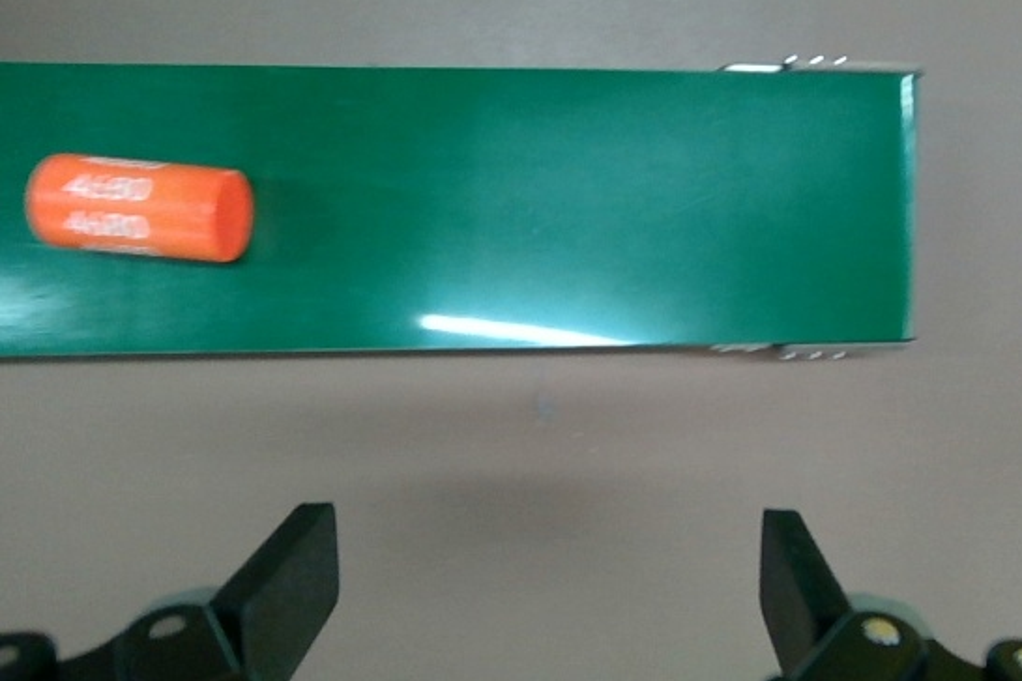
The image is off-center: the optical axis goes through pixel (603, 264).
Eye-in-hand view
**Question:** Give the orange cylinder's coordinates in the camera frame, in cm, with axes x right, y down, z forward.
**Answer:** [-21.0, -2.6, 32.2]

